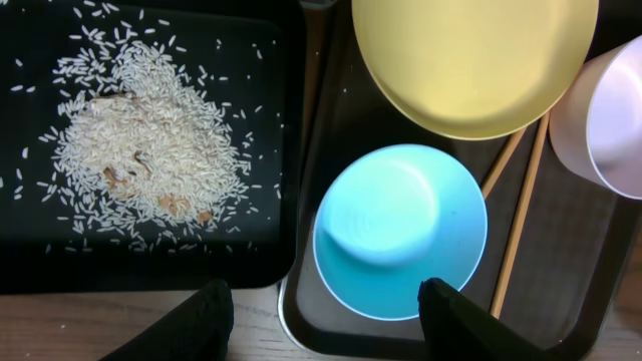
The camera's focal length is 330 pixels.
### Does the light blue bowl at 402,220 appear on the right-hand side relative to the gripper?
yes

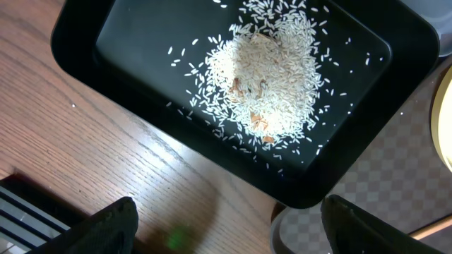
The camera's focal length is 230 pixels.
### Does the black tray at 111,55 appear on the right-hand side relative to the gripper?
no

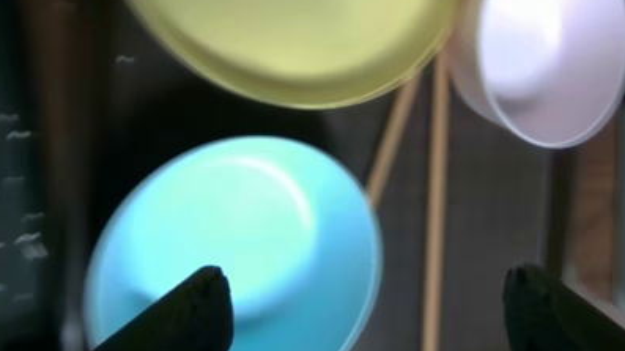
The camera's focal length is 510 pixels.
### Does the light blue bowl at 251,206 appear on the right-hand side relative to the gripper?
no

